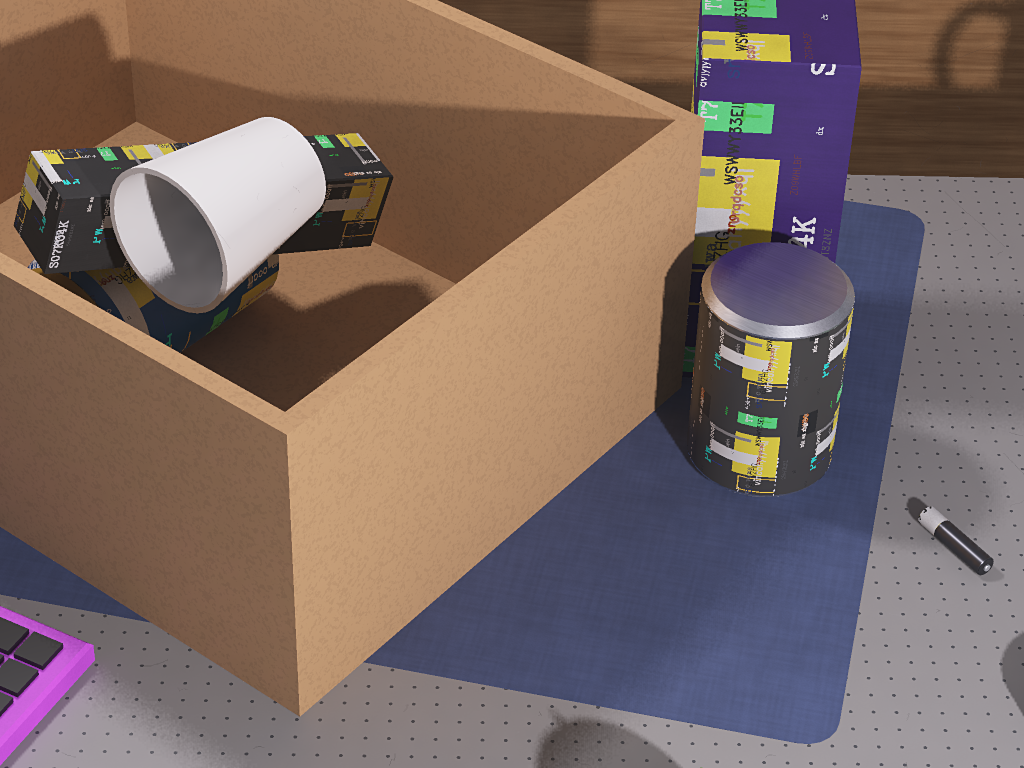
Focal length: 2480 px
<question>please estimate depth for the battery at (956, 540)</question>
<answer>The battery at (956, 540) sits about 121 cm away.</answer>
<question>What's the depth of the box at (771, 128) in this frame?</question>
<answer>The box at (771, 128) sits about 121 cm away.</answer>
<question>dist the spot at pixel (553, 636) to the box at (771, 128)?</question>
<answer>Close to 27 cm.</answer>
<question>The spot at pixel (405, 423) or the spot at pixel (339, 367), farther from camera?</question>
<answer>I think the spot at pixel (339, 367).</answer>
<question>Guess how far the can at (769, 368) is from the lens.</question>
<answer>Maybe 118 cm.</answer>
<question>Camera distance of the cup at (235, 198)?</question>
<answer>It's 115 cm away.</answer>
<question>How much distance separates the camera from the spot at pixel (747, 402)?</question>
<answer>The camera is 120 cm from the spot at pixel (747, 402).</answer>
